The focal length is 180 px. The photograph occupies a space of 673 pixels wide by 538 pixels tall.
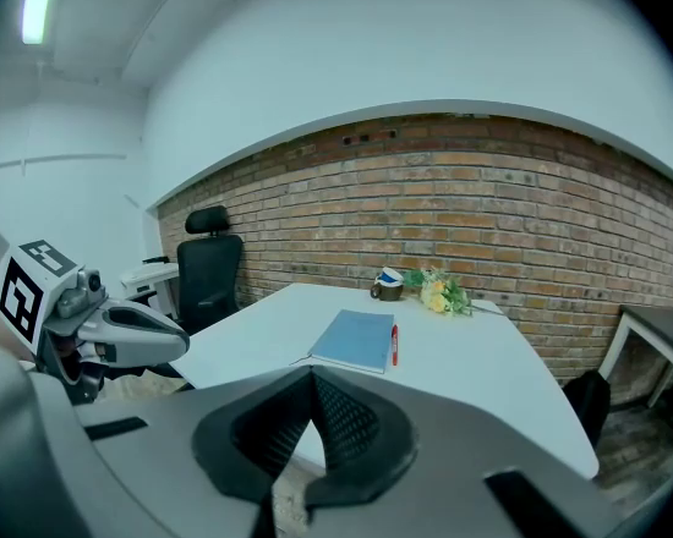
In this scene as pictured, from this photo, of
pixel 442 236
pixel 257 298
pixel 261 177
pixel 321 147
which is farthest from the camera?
pixel 257 298

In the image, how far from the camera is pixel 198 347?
13.35 inches

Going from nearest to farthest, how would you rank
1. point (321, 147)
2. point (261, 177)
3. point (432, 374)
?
point (432, 374) → point (321, 147) → point (261, 177)

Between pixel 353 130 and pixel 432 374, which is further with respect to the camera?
pixel 353 130

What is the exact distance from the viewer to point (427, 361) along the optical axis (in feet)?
1.044

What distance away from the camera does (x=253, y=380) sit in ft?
0.262

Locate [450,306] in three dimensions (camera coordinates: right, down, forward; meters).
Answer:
(0.317, 0.099, 0.471)

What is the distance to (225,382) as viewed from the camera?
255 mm

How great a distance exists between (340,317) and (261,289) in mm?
789

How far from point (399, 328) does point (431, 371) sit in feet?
0.511

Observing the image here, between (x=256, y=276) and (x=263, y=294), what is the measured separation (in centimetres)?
12.1

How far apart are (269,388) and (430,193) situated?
80.3 centimetres

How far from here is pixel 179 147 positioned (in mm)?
1009

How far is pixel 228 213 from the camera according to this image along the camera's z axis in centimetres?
110.4

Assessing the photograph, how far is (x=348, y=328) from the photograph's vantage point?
44.1 centimetres

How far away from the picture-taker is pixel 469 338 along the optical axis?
37.7cm

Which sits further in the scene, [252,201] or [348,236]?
[252,201]

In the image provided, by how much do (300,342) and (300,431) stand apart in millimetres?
314

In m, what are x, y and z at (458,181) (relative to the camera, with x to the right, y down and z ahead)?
(0.472, -0.336, 0.624)

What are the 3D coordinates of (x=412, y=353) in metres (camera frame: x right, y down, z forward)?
(0.157, 0.169, 0.343)

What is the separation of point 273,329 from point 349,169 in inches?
28.19

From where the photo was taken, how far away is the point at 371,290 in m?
0.593

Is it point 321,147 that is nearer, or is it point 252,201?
point 321,147
